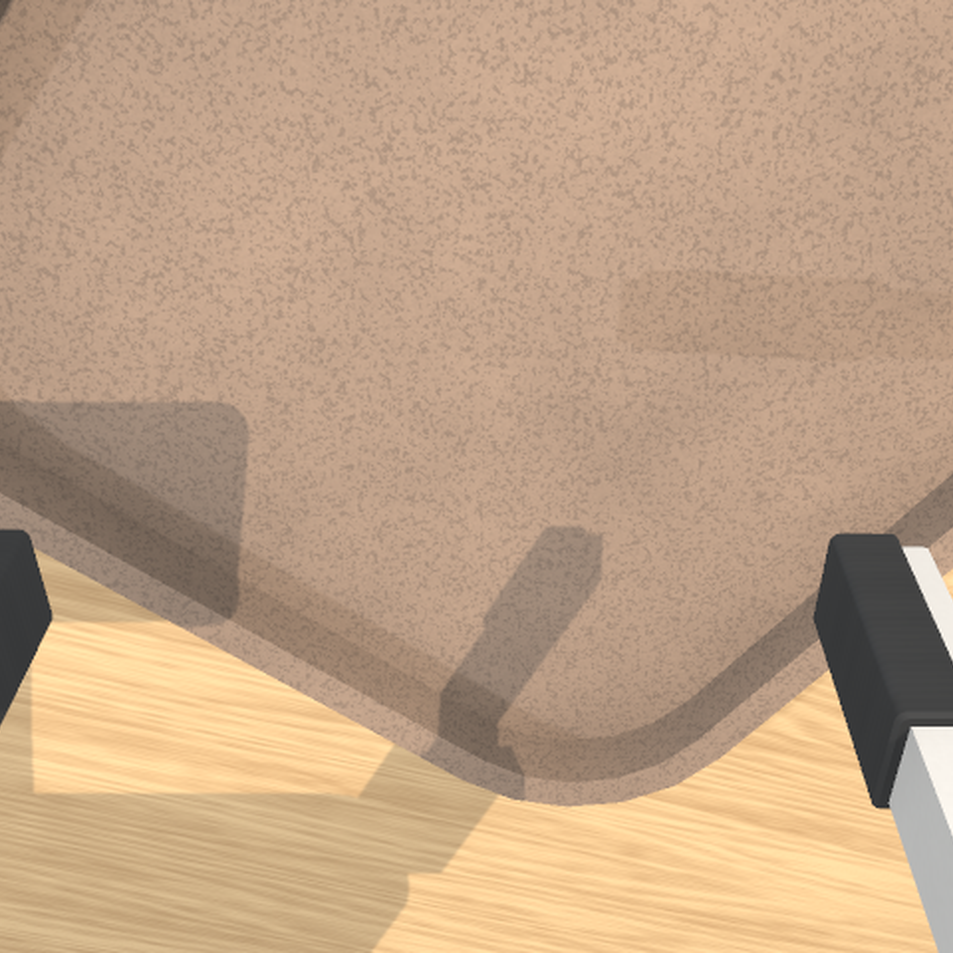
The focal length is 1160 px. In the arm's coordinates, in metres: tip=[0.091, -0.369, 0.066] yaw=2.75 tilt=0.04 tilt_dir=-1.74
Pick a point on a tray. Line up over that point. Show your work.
Tray: pixel (527, 322)
Where the gripper would land: (465, 308)
Offset right in the image ~ 0.011 m
Offset up in the image ~ -0.003 m
Image right, in the arm's axes = (cos(yaw), sin(yaw)) = (cos(2.75), sin(2.75)) = (-0.924, 0.382)
Image up, in the arm's axes = (-sin(yaw), cos(yaw)) = (-0.382, -0.924)
Move = offset right * image right + offset up * image up = 0.011 * (-0.924, 0.382) + (-0.003) * (-0.382, -0.924) = (-0.009, 0.007) m
New position = tip + move = (0.091, -0.369) + (-0.009, 0.007) = (0.082, -0.362) m
Length of the move = sqrt((-0.009)**2 + 0.007**2) = 0.011 m
Lined up to begin with (within 0.02 m)? 0.011 < 0.02, so yes
